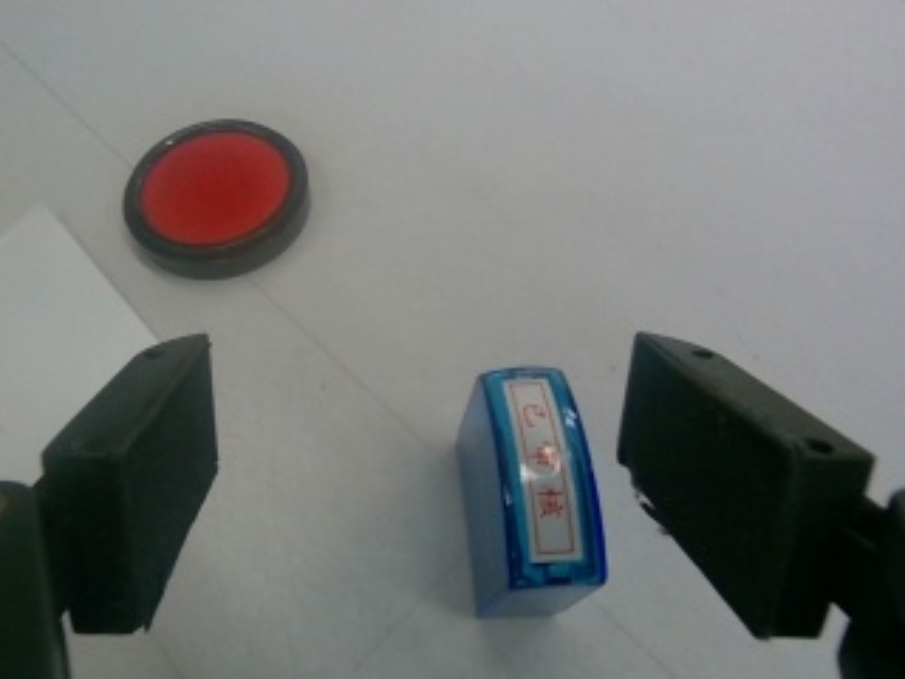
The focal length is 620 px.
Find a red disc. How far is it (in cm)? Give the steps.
Location: (216, 182)
Endpoints: (142, 207), (288, 170)
Size in pixels = √((288 − 142)² + (207 − 170)²) = 151 px
Physical size ≈ 5.5 cm
Depth = focal length × physical size ÷ size in pixels = 620 × 5.5 ÷ 151 = 22.6 cm
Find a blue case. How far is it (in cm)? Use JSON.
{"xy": [533, 513], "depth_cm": 12.1}
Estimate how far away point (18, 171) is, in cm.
25.6
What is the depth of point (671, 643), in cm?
15.7
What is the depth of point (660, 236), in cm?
21.8
